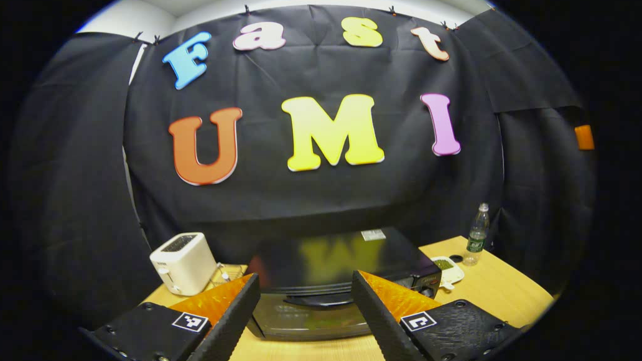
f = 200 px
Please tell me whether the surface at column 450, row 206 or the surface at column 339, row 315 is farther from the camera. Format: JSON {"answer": "surface at column 450, row 206"}
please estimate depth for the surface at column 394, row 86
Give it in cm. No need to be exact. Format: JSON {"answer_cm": 64}
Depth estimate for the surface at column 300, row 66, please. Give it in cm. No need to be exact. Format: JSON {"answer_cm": 62}
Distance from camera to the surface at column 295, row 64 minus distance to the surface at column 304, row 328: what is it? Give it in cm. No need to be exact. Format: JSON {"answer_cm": 38}
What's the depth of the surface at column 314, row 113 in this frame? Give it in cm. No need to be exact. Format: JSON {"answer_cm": 63}
